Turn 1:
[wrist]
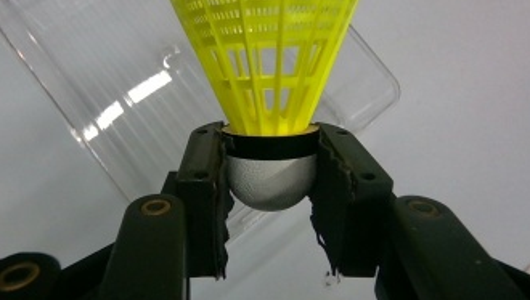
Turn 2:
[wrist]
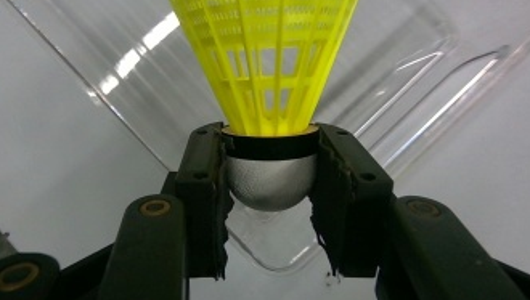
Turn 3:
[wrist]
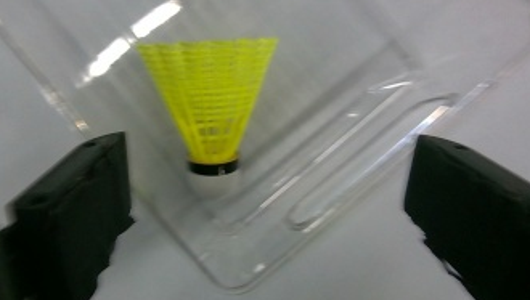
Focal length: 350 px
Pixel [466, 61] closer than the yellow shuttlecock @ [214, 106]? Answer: No.
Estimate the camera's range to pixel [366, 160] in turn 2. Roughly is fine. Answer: 8 centimetres.
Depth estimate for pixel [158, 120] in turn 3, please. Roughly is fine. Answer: 19 centimetres.
